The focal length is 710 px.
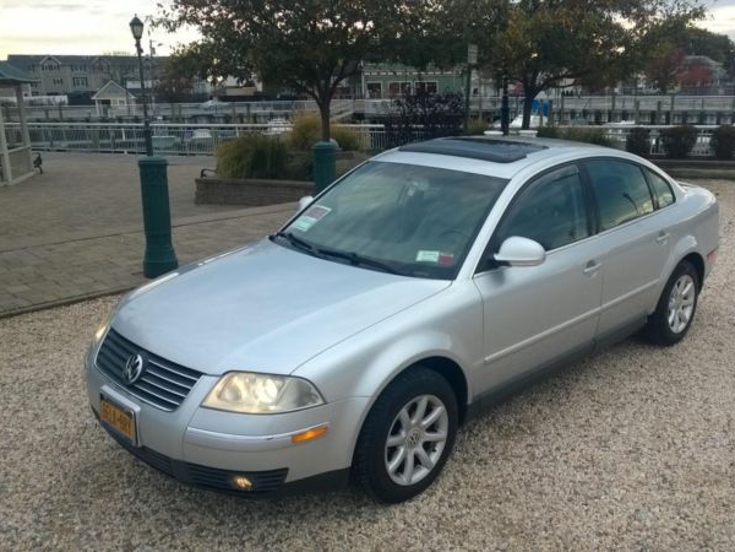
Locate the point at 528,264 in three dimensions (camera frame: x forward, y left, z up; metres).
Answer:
(3.50, -0.81, 0.06)

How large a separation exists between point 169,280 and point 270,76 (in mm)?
10522

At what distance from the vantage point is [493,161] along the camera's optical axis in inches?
164

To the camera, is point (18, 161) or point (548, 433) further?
point (18, 161)

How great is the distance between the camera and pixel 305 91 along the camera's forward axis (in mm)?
14875

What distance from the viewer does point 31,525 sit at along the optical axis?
3294 mm

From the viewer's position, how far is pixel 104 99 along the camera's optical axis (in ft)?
249

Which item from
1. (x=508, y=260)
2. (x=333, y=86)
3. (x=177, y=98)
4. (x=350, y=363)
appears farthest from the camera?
(x=177, y=98)

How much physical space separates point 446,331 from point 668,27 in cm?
1400

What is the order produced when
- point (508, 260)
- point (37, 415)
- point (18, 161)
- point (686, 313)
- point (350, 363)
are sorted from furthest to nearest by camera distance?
point (18, 161), point (686, 313), point (37, 415), point (508, 260), point (350, 363)

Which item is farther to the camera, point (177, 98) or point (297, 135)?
point (177, 98)

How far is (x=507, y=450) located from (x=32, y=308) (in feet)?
14.9

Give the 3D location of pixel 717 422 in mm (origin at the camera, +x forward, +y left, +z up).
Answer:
(4083, -2074, -869)

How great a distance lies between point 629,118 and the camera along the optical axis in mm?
41618

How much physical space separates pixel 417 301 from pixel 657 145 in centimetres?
1417

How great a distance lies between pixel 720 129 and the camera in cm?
1479

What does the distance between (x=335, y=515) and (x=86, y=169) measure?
60.1ft

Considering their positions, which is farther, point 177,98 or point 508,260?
point 177,98

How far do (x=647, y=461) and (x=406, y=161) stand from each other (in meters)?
2.24

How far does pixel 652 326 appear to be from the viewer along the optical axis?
5095 mm

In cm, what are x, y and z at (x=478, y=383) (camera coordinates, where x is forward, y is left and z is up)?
(359, -57, -55)

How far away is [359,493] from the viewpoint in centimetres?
341

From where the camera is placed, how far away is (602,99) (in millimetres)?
42338
